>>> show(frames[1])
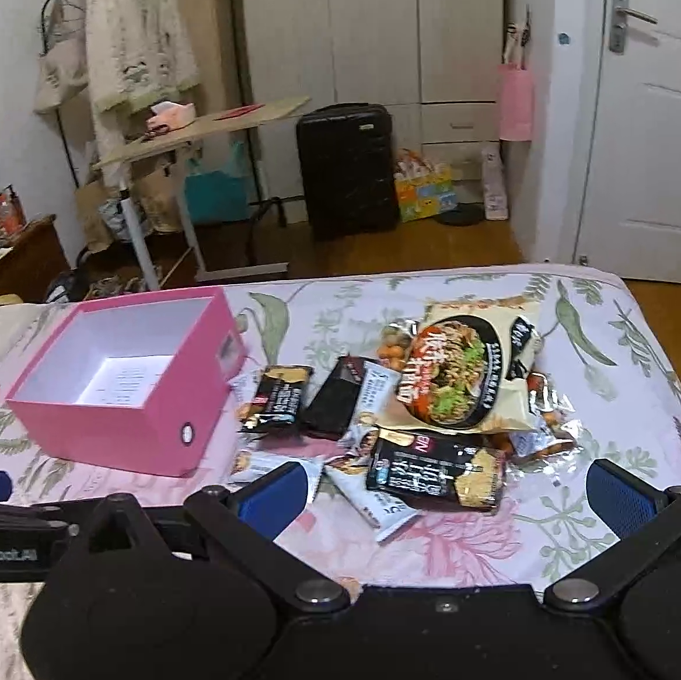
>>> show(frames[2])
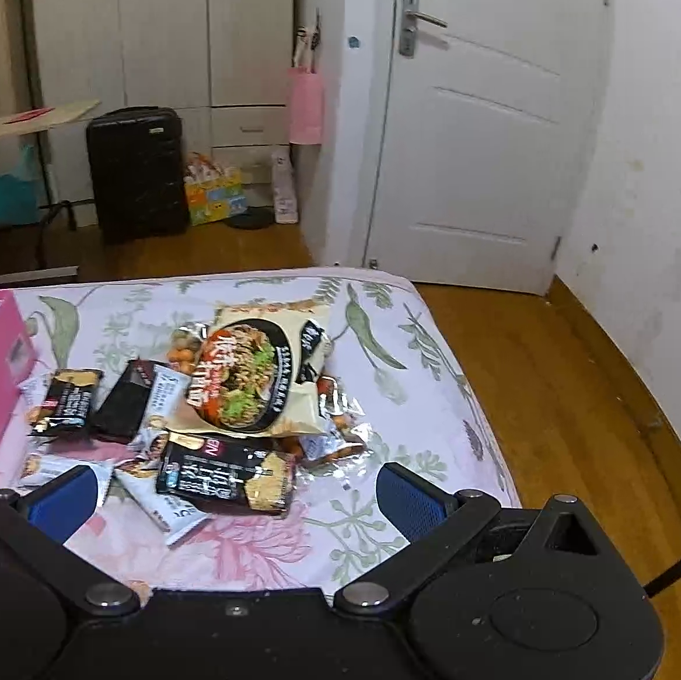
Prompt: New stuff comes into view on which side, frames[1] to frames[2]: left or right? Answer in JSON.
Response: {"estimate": "right"}

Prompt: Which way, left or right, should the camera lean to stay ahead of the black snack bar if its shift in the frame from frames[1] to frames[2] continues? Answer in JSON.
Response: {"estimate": "left"}

